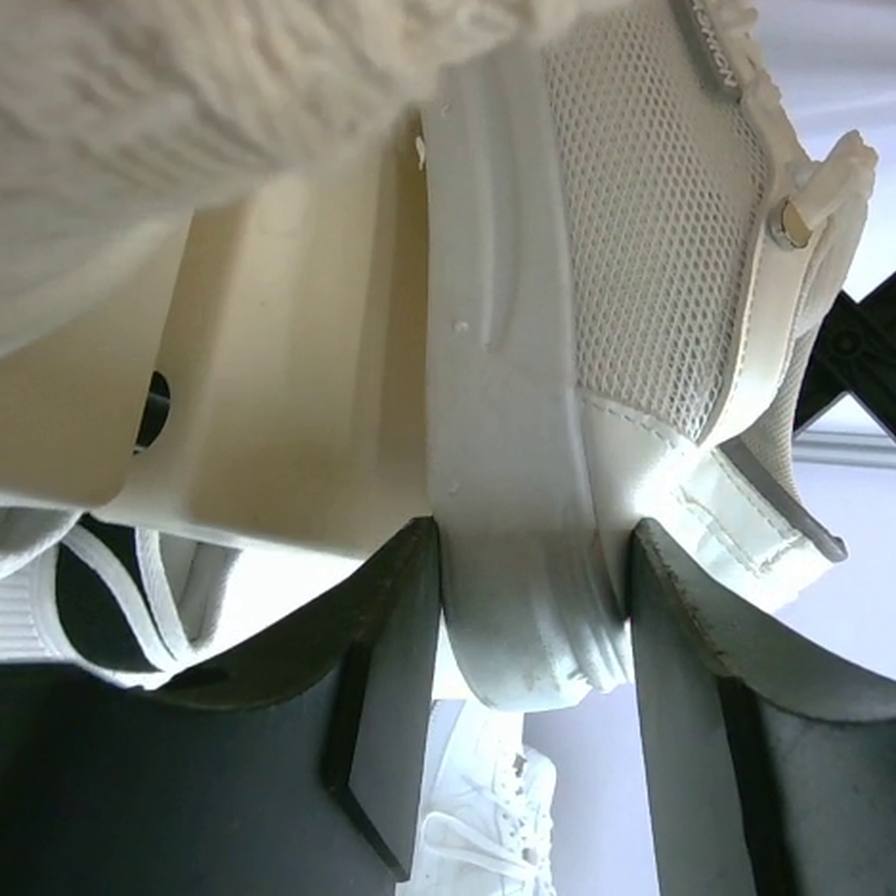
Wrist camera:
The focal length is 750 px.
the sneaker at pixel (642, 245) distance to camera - 12.3cm
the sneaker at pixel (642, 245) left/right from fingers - 1.8cm to the right
